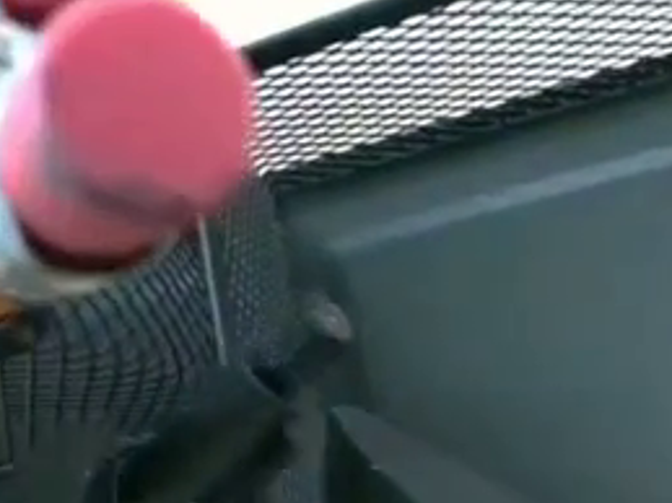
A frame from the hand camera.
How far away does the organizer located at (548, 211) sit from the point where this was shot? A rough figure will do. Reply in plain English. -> In this image, the depth of the organizer located at (548, 211) is roughly 159 mm.
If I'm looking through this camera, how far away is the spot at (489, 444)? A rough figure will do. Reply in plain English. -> The distance between the camera and the spot at (489, 444) comes out to 148 mm.
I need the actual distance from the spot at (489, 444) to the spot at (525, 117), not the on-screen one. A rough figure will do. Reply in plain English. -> The spot at (525, 117) lies at a distance from the spot at (489, 444) of about 59 mm.
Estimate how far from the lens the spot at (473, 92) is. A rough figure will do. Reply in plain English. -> From the viewpoint of this photo, the spot at (473, 92) is 164 mm away.
